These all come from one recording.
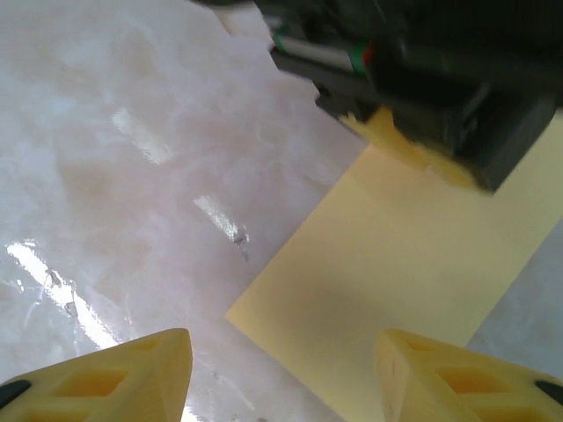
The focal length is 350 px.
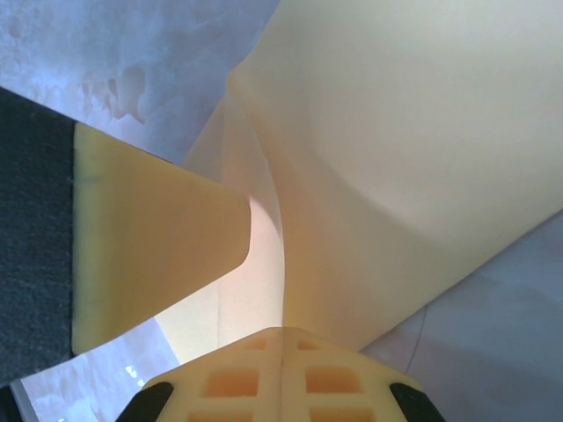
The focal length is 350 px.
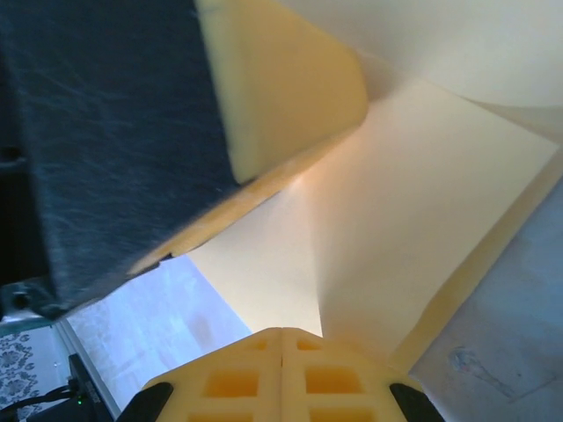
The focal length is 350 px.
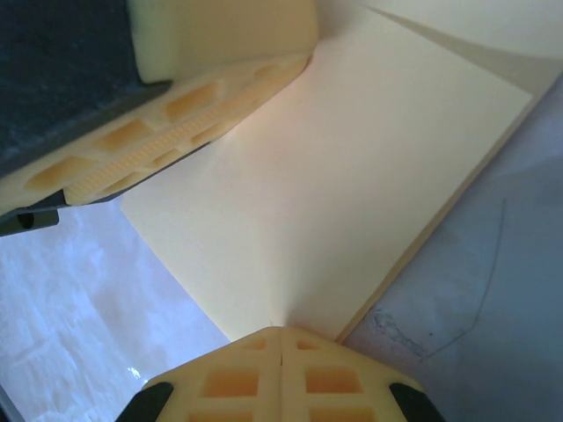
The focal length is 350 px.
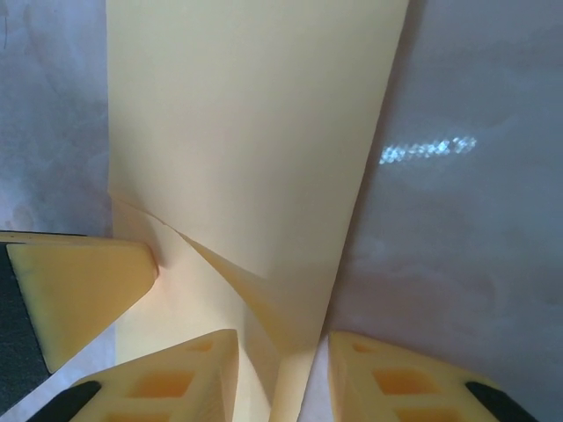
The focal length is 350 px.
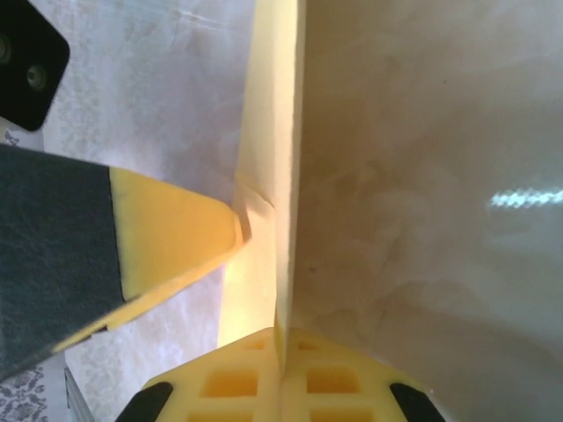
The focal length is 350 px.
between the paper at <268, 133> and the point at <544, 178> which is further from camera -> paper at <268, 133>
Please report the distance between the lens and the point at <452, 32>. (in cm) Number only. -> 7.3
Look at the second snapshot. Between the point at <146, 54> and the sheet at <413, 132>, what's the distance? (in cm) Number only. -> 13.3
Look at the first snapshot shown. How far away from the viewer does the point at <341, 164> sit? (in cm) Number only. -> 16.6
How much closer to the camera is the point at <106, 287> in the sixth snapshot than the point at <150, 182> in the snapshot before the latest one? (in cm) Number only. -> 3.9
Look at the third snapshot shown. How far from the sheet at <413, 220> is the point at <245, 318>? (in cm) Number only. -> 8.6
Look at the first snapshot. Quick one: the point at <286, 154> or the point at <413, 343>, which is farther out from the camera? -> point at <286, 154>
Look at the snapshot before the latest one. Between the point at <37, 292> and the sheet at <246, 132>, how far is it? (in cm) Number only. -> 6.1
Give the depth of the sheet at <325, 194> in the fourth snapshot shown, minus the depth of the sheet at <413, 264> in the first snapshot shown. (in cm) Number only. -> -8.4
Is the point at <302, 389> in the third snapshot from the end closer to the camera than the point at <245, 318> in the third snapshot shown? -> Yep.
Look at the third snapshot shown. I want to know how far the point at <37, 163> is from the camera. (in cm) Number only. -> 4.1
